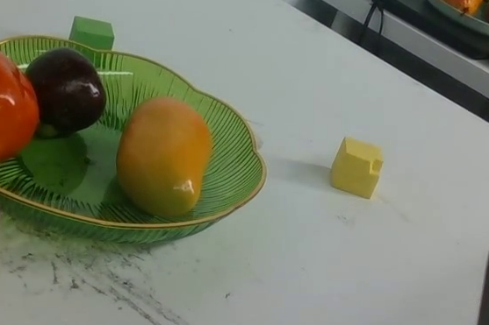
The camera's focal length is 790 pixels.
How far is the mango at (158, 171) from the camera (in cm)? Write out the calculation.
Actual size ≈ 8.2 cm
Endpoints: (147, 212), (178, 99)
Size in the image = √((178 − 147)² + (212 − 99)²) = 117 px
Depth = focal length × actual size / size in the image = 790 × 8.2 / 117 = 55.4 cm
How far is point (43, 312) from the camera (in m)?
0.443
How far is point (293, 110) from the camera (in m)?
0.802
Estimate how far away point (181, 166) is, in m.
0.510
